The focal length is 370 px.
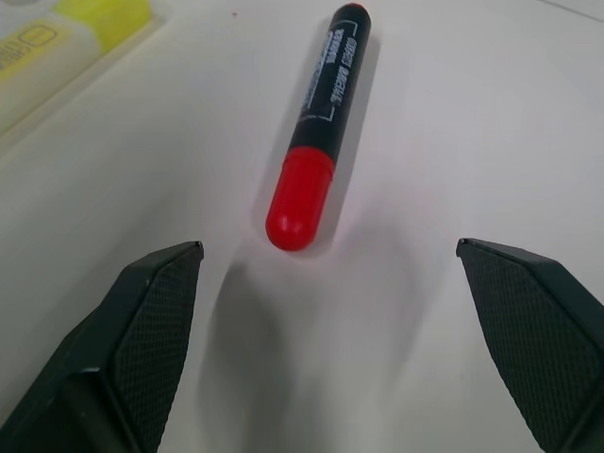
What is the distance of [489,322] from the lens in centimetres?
8.6

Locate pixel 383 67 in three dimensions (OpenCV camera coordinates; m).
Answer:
(0.040, -0.073, 0.170)

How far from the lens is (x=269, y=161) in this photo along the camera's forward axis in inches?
5.53

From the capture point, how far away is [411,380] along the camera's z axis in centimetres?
10.5

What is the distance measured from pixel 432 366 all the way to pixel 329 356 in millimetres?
30

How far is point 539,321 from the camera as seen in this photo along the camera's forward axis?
69mm

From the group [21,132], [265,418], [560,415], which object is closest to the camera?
[560,415]

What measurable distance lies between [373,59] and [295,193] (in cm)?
9.8

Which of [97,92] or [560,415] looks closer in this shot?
[560,415]

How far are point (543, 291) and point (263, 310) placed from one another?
0.07 m

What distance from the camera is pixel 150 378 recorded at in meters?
0.07

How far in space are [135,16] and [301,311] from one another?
0.15 meters

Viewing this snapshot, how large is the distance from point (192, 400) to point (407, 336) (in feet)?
0.21

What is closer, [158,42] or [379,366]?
[379,366]

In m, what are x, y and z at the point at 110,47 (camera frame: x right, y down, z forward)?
(-0.081, -0.077, 0.159)

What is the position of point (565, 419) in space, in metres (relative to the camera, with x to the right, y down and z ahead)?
(0.045, 0.033, 0.062)

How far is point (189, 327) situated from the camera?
8.8 centimetres

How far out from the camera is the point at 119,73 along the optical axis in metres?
0.16

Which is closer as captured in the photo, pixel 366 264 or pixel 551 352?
pixel 551 352

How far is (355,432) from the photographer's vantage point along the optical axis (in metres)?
0.10

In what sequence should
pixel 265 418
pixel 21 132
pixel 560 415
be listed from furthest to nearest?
pixel 21 132
pixel 265 418
pixel 560 415

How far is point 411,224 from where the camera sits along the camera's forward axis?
0.13 metres
